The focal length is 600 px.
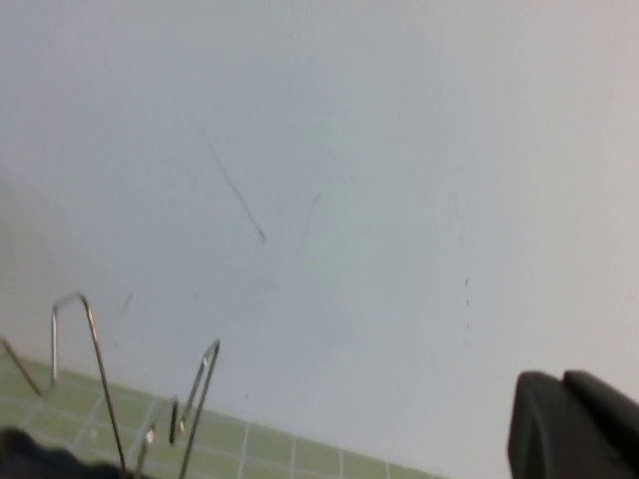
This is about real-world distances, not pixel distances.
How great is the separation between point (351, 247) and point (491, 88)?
0.602ft

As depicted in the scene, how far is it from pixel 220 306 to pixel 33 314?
7.42 inches

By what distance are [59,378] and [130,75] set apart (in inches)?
11.93

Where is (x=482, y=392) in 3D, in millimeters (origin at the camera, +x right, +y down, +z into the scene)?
(164, 139, 604)

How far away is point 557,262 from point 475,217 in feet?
0.288

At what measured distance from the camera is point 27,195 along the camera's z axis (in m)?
0.568

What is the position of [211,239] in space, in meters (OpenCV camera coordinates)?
(-0.100, -0.012, 0.572)

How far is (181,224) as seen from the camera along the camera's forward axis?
1.866ft

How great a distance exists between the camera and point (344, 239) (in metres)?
0.563

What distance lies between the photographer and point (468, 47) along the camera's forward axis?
500mm

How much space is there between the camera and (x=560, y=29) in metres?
0.491

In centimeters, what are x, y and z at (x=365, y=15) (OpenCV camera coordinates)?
(3.9, -19.2, 49.4)

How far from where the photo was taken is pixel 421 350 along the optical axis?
59.3cm

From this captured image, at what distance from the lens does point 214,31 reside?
50.6cm

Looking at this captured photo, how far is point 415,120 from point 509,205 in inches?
4.50

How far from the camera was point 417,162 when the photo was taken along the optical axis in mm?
536

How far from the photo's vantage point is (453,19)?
1.617ft

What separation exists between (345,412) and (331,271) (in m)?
0.153
